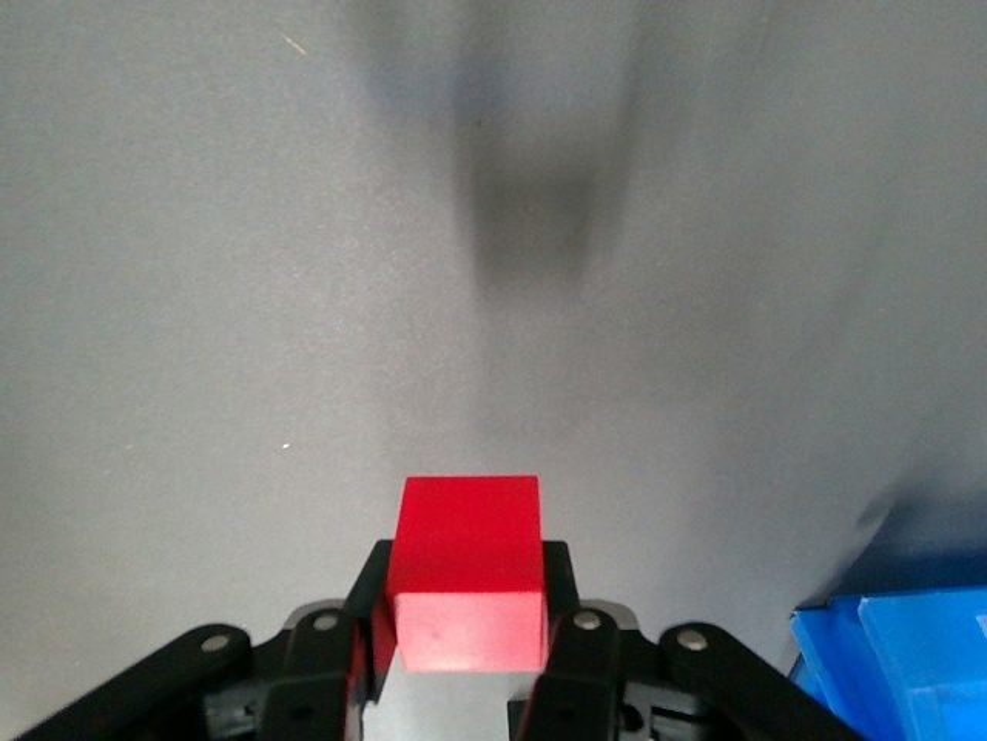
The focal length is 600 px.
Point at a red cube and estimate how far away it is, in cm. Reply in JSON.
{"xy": [468, 571], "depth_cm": 13.2}
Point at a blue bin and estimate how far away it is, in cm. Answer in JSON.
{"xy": [901, 655], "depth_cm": 27.9}
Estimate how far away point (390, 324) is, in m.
0.22
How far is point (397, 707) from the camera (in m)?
0.40
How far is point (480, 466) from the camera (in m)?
0.27
